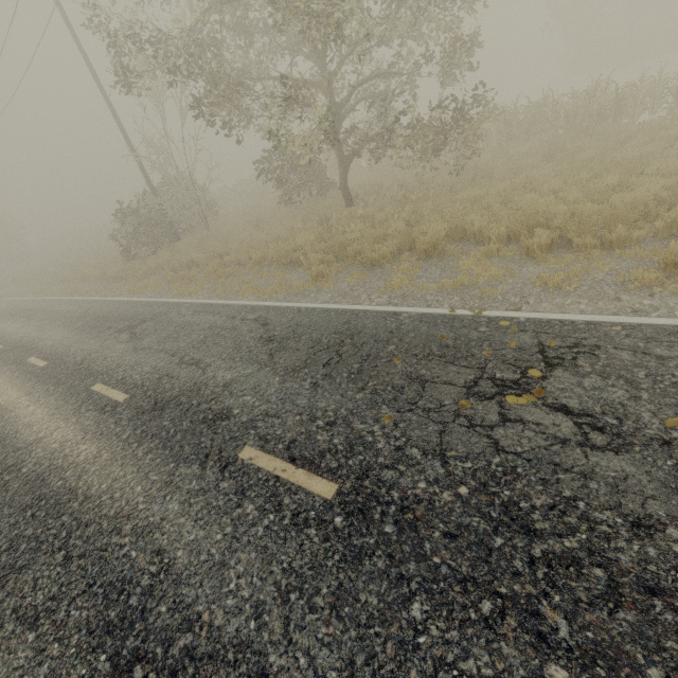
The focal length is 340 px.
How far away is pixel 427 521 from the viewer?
299 cm

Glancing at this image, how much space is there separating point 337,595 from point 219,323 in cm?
661

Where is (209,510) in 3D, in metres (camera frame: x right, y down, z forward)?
(-1.45, 1.92, 3.80)

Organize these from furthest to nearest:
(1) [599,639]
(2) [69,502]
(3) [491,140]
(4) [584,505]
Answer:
(3) [491,140] > (2) [69,502] > (4) [584,505] > (1) [599,639]

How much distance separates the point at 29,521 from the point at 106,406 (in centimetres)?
221

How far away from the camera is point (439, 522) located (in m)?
2.96

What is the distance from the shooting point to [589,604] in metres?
2.26

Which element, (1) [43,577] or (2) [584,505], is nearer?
(2) [584,505]

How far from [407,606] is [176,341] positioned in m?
7.23

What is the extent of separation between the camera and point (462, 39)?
10.4 metres

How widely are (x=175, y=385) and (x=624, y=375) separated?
668 centimetres

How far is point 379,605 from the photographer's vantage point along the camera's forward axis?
2607mm

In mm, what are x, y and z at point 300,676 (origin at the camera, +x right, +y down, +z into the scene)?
(-276, 2405, 2416)

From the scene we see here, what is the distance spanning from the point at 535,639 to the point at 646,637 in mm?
628

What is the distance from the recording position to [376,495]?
334 cm

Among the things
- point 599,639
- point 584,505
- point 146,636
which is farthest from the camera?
point 146,636

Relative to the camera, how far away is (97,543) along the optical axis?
12.8 ft

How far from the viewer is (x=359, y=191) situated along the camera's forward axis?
640 inches

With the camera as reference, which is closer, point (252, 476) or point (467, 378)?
point (252, 476)

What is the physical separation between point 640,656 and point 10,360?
14.9 meters

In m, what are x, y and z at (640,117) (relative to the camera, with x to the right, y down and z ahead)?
(12.51, -9.21, 14.07)

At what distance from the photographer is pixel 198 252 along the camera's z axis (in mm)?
14398
